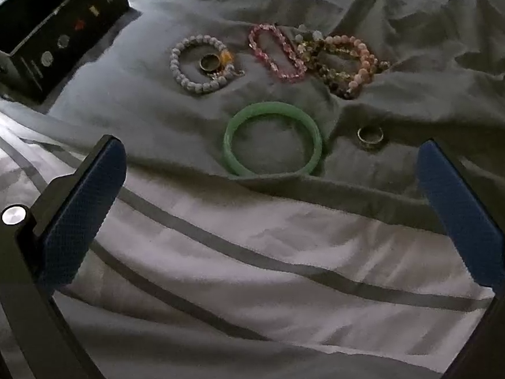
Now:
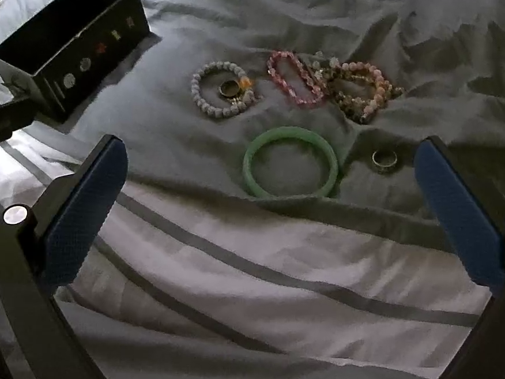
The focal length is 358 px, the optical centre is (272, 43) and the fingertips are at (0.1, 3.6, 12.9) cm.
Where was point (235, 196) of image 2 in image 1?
[215, 174]
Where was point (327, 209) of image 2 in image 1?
[311, 187]
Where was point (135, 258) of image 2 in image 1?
[113, 242]
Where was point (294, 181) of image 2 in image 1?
[277, 158]
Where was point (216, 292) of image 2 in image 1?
[197, 276]
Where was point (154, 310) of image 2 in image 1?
[135, 296]
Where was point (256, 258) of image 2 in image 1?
[238, 240]
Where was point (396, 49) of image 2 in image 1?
[382, 22]
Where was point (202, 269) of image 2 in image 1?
[182, 252]
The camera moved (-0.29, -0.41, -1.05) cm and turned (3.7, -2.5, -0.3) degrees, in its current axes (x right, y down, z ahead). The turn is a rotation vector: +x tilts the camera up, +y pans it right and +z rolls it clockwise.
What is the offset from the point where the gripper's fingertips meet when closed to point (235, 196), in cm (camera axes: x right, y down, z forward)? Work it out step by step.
Match in image 1: (215, 174)
Lens distortion: too large to triangulate
Depth ~ 22.7 cm
Right of the camera ~ -2.5 cm
Down from the camera ~ 10.4 cm
From the fingertips = (right, down, depth) - fingertips = (-2.5, 10.4, 22.7) - (0.1, 3.6, 12.9) = (-2.6, 6.8, 9.8) cm
Between the fingers? no
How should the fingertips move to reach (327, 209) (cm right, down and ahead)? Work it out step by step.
Match in image 1: (311, 187)
Lens distortion: too large to triangulate
Depth ~ 21.5 cm
Right of the camera ~ 3.6 cm
Down from the camera ~ 10.9 cm
From the fingertips = (right, down, depth) - fingertips = (3.6, 10.9, 21.5) - (0.1, 3.6, 12.9) = (3.5, 7.3, 8.6) cm
Between the fingers? no
